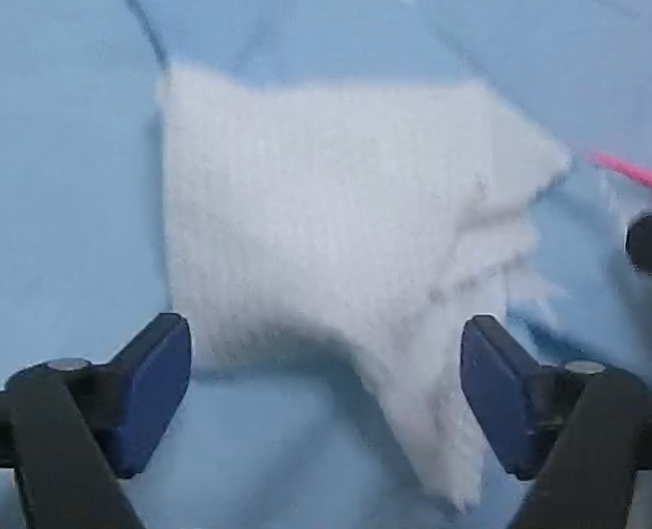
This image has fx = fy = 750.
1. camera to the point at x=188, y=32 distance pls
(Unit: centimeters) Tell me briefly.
Measured from the camera, the point at x=188, y=32 is 23.4 cm away.
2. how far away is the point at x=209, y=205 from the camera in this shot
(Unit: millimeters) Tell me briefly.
From the lens, the point at x=209, y=205 is about 185 mm away.
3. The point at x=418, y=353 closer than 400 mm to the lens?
Yep
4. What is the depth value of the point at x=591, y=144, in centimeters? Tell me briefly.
From the viewpoint of this photo, the point at x=591, y=144 is 26.2 cm away.
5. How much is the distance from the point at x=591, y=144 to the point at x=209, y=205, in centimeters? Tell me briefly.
The Euclidean distance from the point at x=591, y=144 to the point at x=209, y=205 measures 15.1 cm.
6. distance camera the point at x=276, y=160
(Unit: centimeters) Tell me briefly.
Seen from the camera, the point at x=276, y=160 lies at a depth of 19.5 cm.
